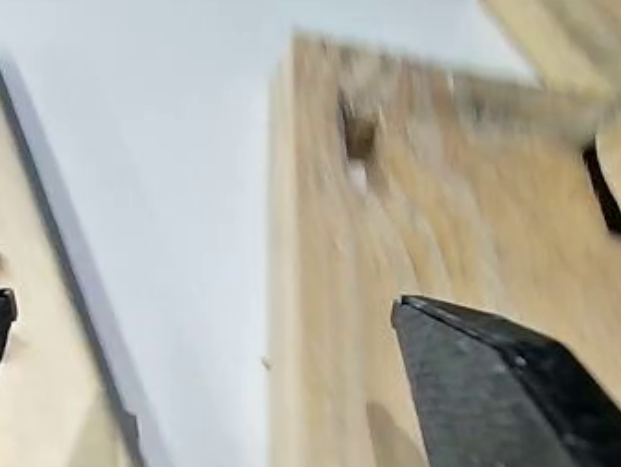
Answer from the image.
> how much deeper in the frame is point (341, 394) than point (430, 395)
About 1.8 in.
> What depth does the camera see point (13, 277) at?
Around 5.1 in.
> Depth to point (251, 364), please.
The depth is 6.1 in.
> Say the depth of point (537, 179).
8.5 in, roughly.
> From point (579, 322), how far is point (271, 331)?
Just about 3.8 in.
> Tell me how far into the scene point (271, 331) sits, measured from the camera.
Point (271, 331) sits about 6.2 in away.
